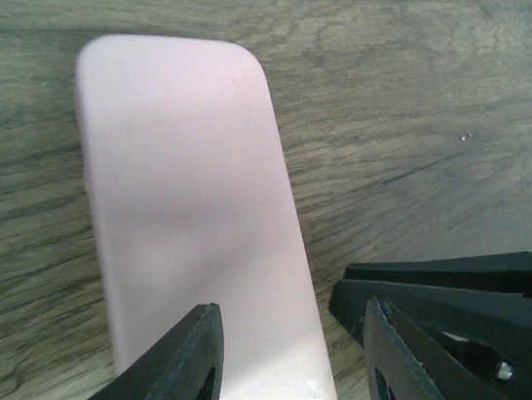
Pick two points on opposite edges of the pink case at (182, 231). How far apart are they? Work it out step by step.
Real size: about 6.9 cm
Edges: (97, 245), (295, 214)
Size in pixels = sqrt((295 - 97)^2 + (245 - 214)^2) = 200 px
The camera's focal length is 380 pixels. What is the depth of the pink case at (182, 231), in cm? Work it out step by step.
Depth = focal length * real size / size in pixels = 380 * 6.9 / 200 = 13.1 cm
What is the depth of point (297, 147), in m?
0.190
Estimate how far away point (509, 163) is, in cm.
27.2
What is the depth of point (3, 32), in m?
0.140
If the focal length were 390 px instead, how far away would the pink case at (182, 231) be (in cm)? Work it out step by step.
Depth = focal length * real size / size in pixels = 390 * 6.9 / 200 = 13.5 cm
